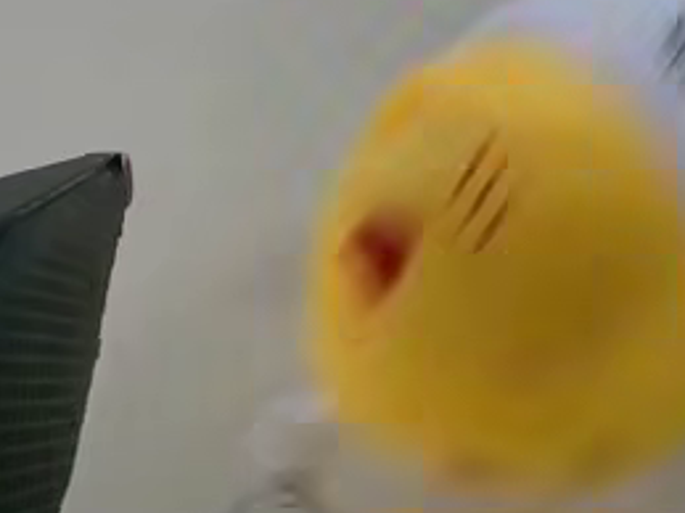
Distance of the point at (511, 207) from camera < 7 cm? no
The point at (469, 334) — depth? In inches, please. about 5.2 in
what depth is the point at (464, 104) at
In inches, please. about 5.2 in
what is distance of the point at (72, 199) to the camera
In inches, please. about 3.6 in
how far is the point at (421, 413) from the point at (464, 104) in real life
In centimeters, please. about 4.2 cm
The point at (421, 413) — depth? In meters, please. about 0.143 m
